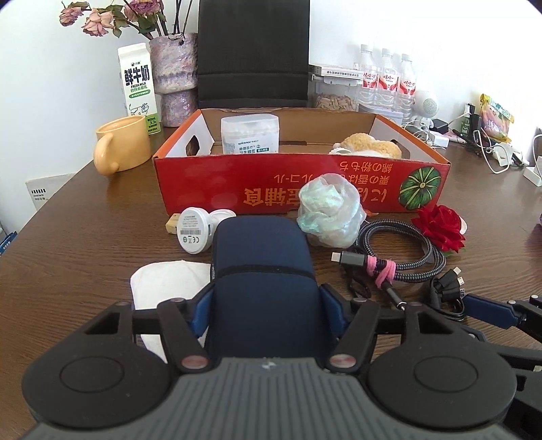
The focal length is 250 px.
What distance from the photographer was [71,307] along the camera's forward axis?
16.4 centimetres

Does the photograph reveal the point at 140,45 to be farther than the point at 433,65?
No

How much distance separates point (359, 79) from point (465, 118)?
46.2 cm

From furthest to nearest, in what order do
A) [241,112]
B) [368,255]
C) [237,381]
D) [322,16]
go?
[322,16]
[241,112]
[368,255]
[237,381]

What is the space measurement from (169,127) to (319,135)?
1.256ft

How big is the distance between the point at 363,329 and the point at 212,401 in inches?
2.12

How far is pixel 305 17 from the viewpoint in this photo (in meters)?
0.408

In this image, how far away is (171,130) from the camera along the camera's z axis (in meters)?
0.552

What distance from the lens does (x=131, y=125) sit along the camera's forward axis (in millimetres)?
344

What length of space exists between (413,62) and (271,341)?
0.798 meters

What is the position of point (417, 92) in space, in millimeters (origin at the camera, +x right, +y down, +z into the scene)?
(427, -386, 563)

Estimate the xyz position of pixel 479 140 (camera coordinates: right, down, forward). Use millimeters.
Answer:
(689, -281, 580)

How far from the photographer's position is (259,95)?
20.92 inches

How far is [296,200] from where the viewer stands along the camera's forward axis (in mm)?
261

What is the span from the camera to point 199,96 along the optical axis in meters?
0.531

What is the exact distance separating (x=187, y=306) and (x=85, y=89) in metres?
0.883

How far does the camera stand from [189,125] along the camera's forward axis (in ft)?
1.088

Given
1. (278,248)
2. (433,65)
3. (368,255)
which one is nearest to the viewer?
(278,248)

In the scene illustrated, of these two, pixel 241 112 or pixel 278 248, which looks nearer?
pixel 278 248

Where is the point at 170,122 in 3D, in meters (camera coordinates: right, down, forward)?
(-0.252, -0.264, 0.568)

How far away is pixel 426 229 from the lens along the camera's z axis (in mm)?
215

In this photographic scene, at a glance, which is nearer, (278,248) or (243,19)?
(278,248)

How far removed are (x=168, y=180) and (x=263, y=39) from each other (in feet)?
1.426
